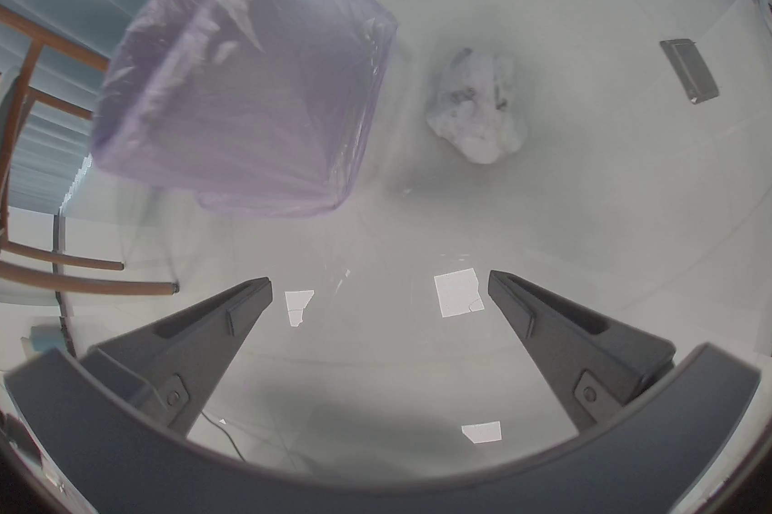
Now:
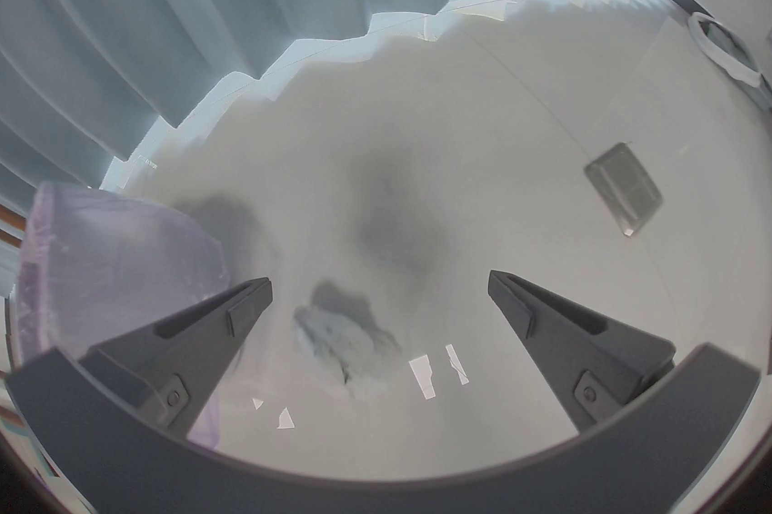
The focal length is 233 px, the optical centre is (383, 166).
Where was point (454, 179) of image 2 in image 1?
[562, 16]
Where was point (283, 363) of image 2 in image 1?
[408, 144]
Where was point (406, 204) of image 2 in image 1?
[525, 25]
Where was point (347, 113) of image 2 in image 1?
out of view
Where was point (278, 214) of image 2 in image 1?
[406, 26]
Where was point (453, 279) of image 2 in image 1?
[566, 81]
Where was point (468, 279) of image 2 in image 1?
[578, 83]
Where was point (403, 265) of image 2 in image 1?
[525, 64]
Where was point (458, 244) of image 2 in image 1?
[568, 58]
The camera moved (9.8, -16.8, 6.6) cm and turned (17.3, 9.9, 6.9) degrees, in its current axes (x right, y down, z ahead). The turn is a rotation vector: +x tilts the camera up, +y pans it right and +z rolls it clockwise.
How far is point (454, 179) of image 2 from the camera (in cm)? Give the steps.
Same point in image 1: (562, 16)
Lens distortion: too large to triangulate
Estimated depth: about 27.7 cm
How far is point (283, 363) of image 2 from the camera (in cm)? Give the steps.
Same point in image 1: (408, 144)
Lens distortion: too large to triangulate
Estimated depth: about 20.5 cm
